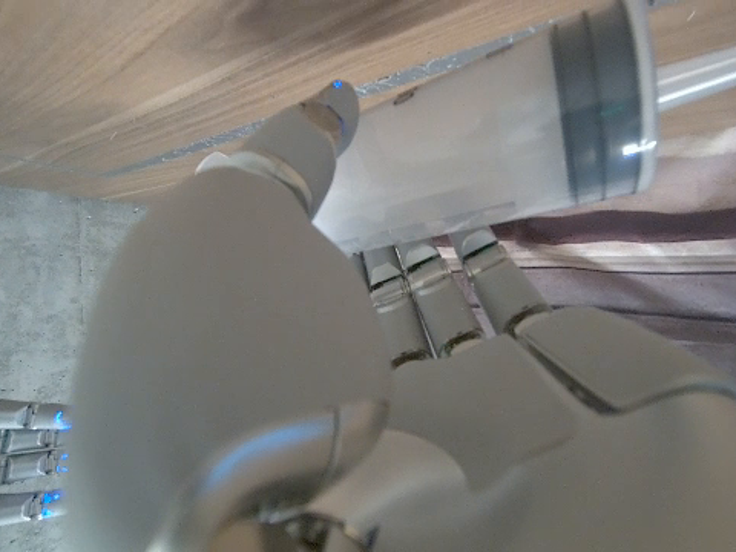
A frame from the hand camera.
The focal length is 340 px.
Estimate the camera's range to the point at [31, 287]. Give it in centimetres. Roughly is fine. 68 cm
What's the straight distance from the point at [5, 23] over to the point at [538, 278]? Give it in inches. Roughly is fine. 20 in
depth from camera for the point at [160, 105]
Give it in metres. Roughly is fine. 0.32 m
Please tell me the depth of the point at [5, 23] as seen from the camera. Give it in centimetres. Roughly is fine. 22 cm
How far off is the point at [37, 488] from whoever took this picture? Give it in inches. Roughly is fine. 10 in
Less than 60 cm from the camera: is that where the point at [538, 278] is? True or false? True
